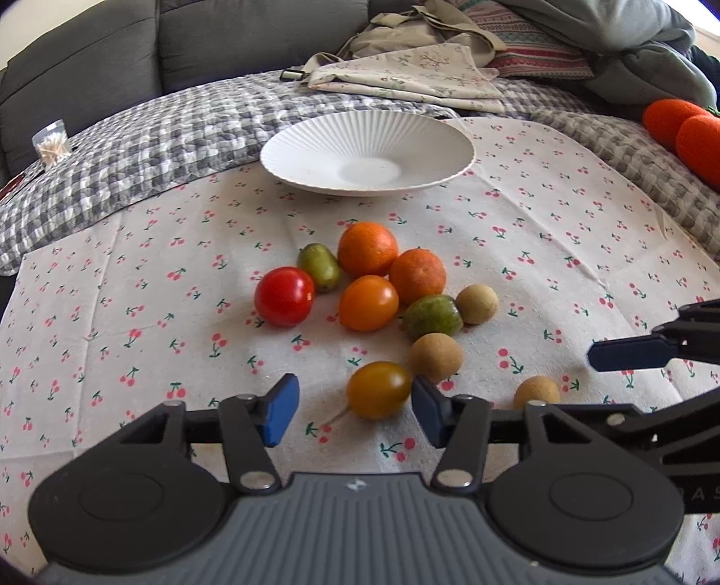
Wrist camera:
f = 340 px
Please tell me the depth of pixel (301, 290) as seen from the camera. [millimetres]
Approx. 202 millimetres
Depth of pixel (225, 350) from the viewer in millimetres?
Approx. 203 millimetres
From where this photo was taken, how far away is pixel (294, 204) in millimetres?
Approx. 306 millimetres
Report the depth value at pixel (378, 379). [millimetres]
Approx. 160 millimetres
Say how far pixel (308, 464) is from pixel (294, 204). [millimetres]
Approx. 235 millimetres
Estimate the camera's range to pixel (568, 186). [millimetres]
Approx. 317 millimetres
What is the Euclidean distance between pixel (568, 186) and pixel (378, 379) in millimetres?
Approx. 333 millimetres
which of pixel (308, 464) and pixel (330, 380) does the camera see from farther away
Pixel (330, 380)
